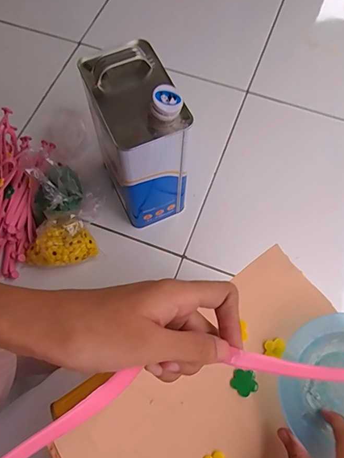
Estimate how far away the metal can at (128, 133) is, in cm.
57.4
